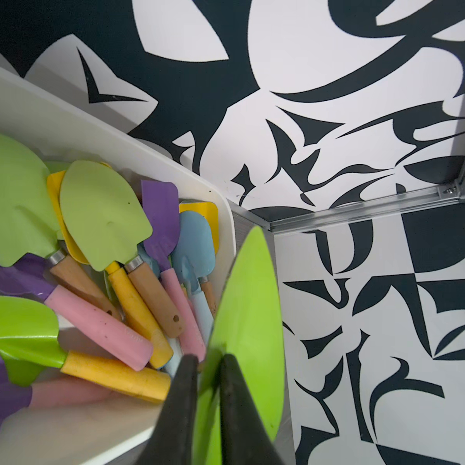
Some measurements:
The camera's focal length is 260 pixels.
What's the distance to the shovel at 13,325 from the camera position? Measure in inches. Depth: 7.6 inches.
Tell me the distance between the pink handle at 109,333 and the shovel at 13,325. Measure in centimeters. Somewhere around 6.8 centimeters.
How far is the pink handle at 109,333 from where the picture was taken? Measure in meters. 0.216 meters.
